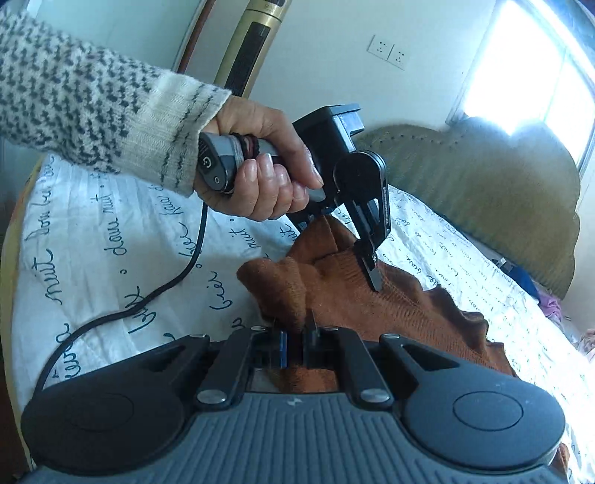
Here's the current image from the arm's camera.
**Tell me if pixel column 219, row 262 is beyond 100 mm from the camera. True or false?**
True.

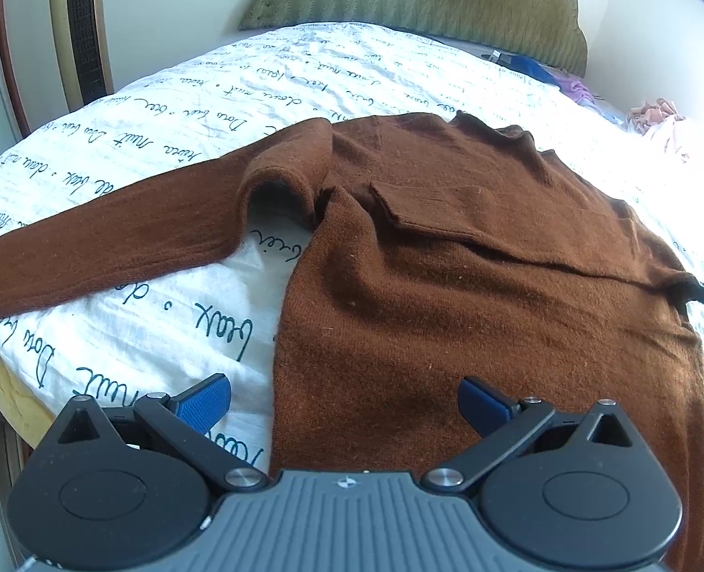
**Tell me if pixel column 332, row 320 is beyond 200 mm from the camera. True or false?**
False.

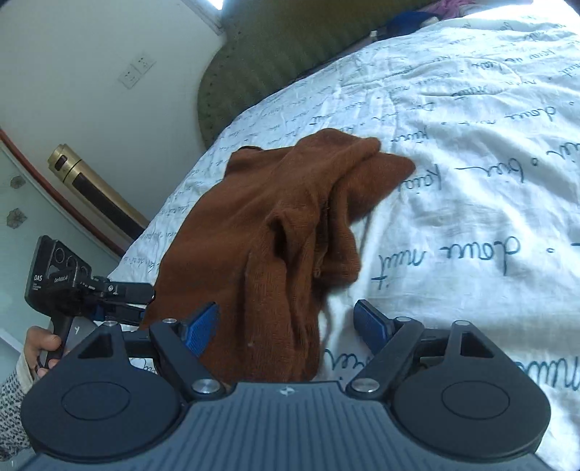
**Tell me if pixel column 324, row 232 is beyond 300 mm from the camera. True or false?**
False.

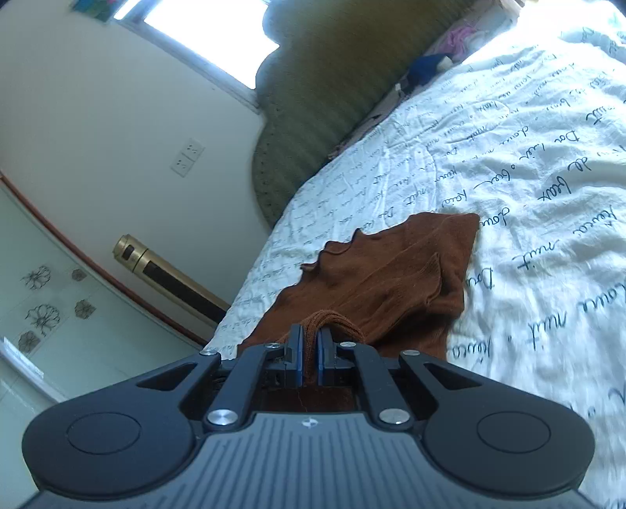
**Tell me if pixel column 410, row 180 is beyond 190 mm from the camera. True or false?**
True.

